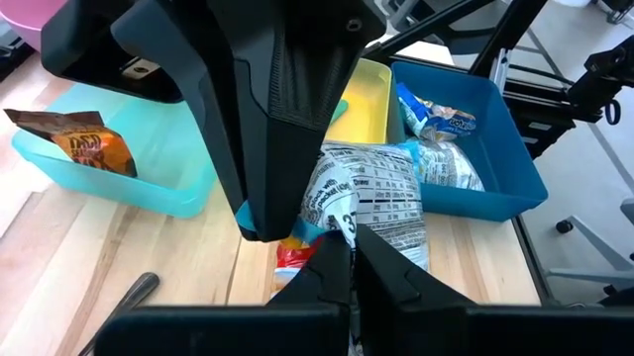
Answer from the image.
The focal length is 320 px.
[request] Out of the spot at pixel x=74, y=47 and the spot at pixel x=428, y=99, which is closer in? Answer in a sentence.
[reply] Comparing the spot at pixel x=74, y=47 and the spot at pixel x=428, y=99, the smaller distance from the camera belongs to the spot at pixel x=74, y=47.
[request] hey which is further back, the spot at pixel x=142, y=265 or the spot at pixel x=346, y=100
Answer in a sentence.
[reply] Seen from the camera, of the spot at pixel x=142, y=265 and the spot at pixel x=346, y=100 the further one is the spot at pixel x=346, y=100.
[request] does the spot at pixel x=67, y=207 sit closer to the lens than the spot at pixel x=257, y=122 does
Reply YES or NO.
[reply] NO
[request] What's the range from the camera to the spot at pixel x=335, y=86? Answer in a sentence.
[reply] The spot at pixel x=335, y=86 has a depth from the camera of 103 mm.
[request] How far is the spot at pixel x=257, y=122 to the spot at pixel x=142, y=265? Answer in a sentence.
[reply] distance from the spot at pixel x=257, y=122 to the spot at pixel x=142, y=265 is roughly 305 mm
